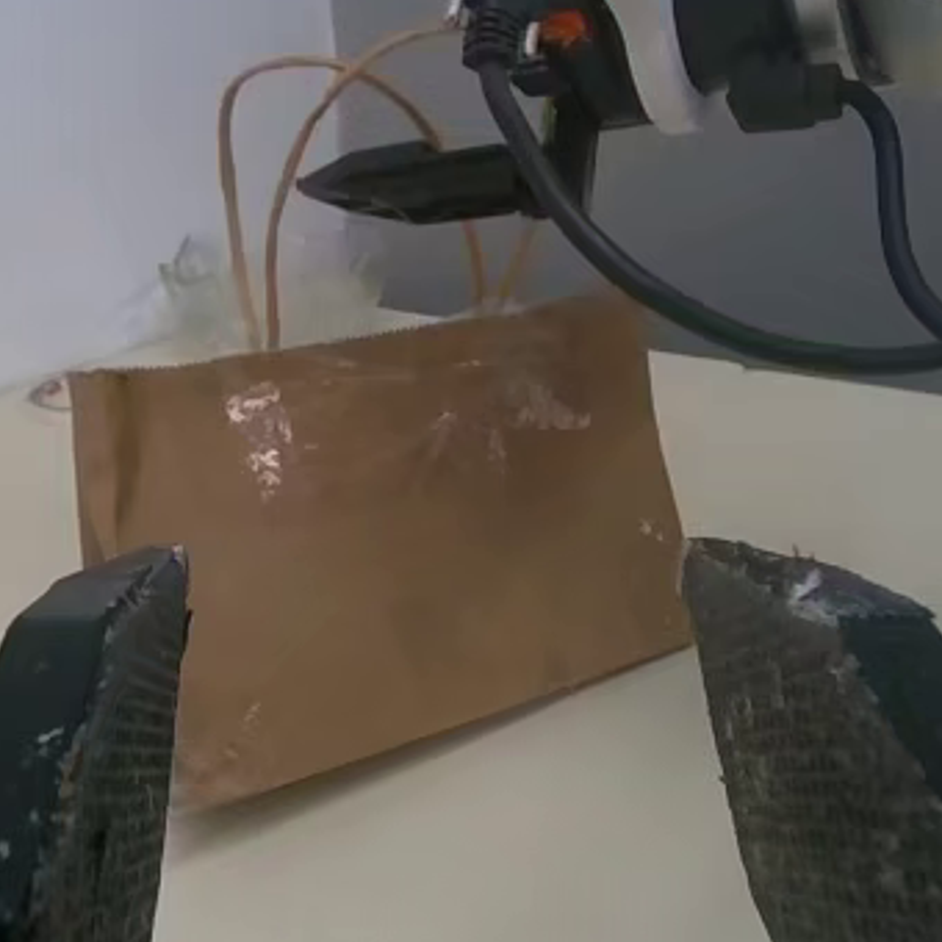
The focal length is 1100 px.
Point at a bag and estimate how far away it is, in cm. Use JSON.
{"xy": [394, 533], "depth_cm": 33.1}
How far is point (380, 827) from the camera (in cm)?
30.6
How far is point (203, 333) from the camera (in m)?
0.81
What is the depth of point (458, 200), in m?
0.31
